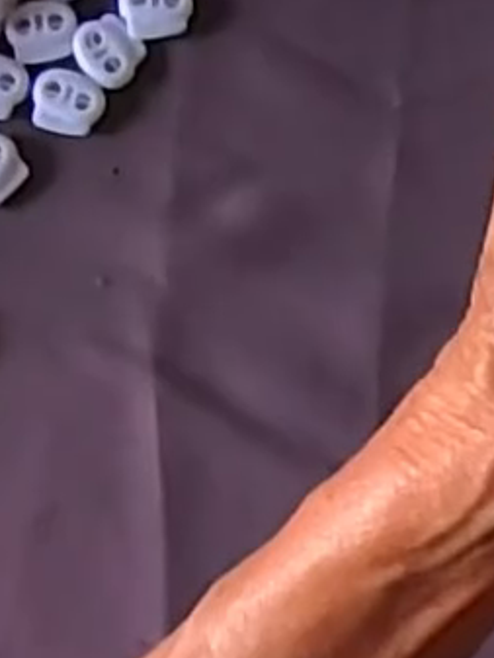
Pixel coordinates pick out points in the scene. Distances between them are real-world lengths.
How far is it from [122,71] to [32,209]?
0.166 feet

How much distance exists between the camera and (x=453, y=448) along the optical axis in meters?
0.18

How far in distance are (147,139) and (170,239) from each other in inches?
1.26

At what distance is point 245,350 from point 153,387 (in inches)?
1.17

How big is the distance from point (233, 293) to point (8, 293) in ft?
0.23

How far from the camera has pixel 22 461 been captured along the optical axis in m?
0.37

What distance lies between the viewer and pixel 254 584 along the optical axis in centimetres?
20.7

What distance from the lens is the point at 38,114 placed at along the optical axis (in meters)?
0.37

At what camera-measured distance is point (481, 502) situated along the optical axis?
0.596ft

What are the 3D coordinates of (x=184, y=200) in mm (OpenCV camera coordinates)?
(-19, -39, 372)

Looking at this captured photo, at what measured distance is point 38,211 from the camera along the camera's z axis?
37.5 centimetres

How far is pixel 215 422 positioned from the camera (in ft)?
1.21

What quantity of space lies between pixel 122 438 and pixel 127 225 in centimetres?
6.4

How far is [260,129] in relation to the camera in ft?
1.22

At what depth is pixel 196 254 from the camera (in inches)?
14.58

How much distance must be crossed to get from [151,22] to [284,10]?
4.1 cm

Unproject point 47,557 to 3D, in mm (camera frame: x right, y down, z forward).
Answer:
(-59, 68, 367)

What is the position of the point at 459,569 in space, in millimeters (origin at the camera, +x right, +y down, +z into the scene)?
(33, 37, 192)
